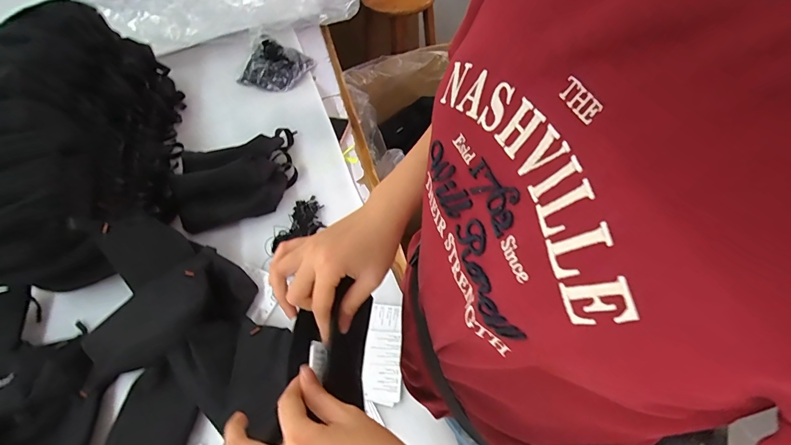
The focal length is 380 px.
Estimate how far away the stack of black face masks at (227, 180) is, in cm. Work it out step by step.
Edge pixels: (172, 198), (296, 168)
Physical span ~ 22.9 cm
Span in pixels = sqrt((296 - 172)**2 + (198 - 168)**2) = 128 px
Distance from the camera = focal length * physical span / span in pixels = 380 * 22.9 / 128 = 68.0 cm
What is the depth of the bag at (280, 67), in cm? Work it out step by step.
Edge pixels: (255, 44), (309, 71)
Physical span ~ 13.7 cm
Span in pixels = sqrt((309 - 255)**2 + (71 - 44)**2) = 60 px
Distance from the camera = focal length * physical span / span in pixels = 380 * 13.7 / 60 = 86.8 cm
